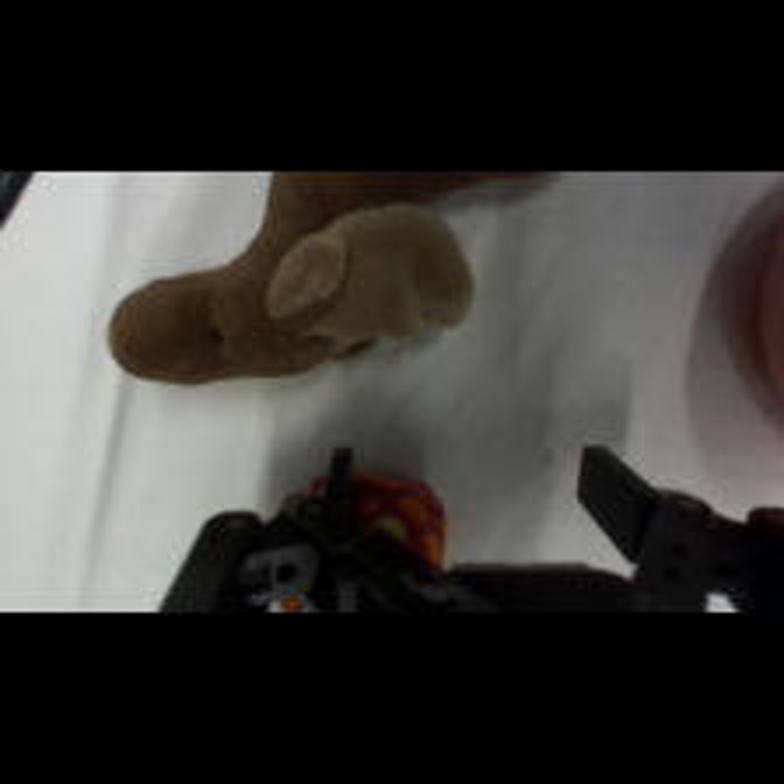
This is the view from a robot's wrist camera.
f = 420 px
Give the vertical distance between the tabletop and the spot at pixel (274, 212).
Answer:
40 mm
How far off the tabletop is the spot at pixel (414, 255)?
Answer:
53 mm
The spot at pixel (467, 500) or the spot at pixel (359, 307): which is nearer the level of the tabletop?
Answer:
The spot at pixel (467, 500)
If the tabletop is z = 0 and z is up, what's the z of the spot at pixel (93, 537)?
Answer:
0 mm
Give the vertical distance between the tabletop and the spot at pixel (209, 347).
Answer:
42 mm
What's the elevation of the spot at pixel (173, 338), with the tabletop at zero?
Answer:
43 mm
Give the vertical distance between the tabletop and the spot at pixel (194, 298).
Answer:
44 mm
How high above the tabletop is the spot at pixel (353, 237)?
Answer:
57 mm
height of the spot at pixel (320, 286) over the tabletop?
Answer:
60 mm
